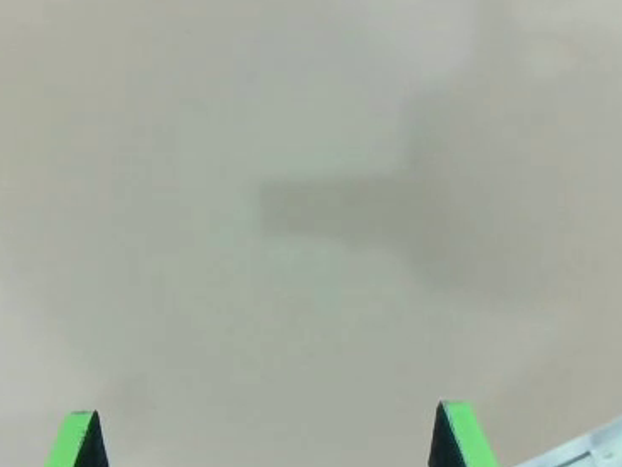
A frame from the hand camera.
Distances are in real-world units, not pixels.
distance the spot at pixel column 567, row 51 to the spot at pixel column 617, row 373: 17.8 centimeters
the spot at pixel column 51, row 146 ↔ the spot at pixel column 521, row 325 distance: 27.4 centimeters
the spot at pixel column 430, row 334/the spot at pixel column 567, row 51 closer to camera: the spot at pixel column 567, row 51
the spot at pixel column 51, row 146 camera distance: 31.7 centimeters
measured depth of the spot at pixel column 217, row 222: 31.8 centimeters
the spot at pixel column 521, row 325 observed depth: 31.4 centimeters
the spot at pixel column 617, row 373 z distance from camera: 31.5 centimeters
